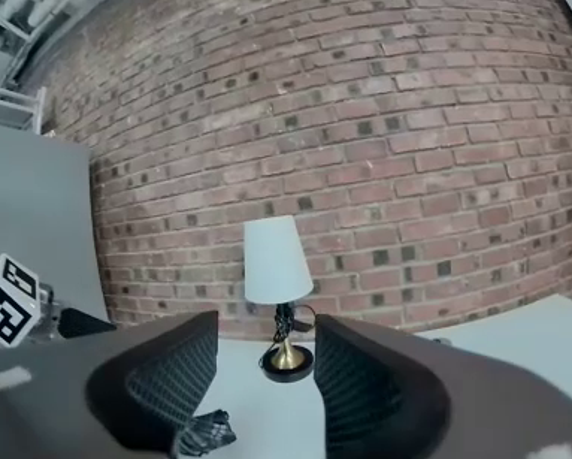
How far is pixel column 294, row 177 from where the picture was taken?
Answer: about 23.8 inches
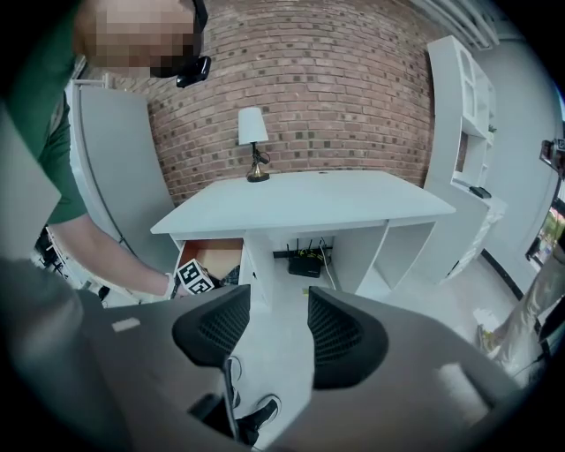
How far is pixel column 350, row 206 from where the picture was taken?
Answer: about 14.9 inches
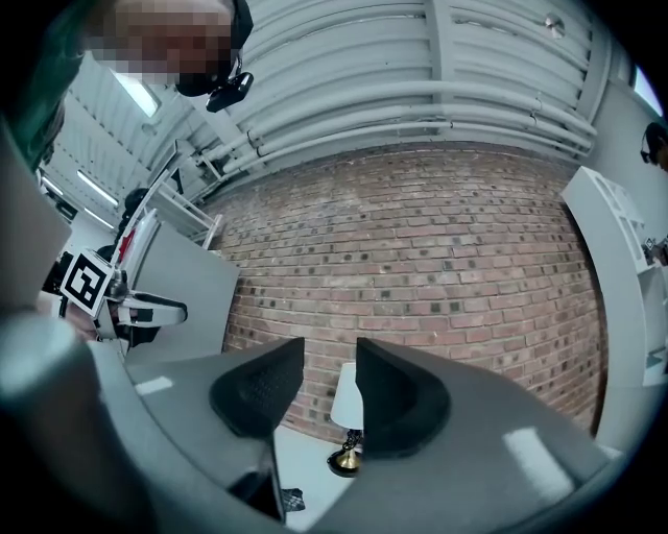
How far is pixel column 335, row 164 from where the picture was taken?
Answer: about 42.9 inches
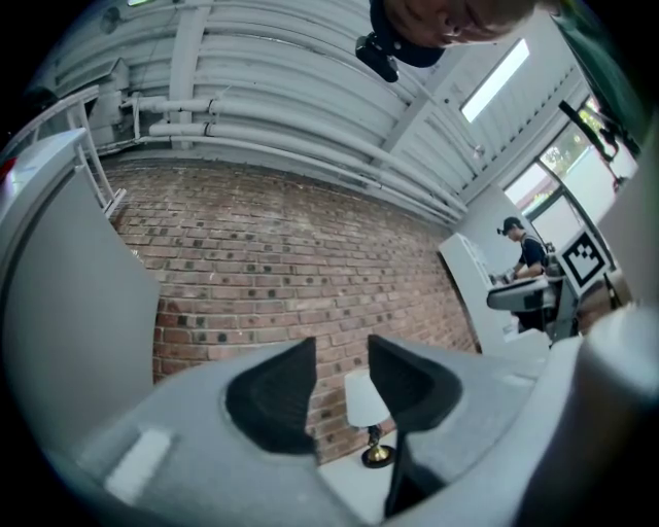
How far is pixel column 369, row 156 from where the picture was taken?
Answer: about 58.2 inches
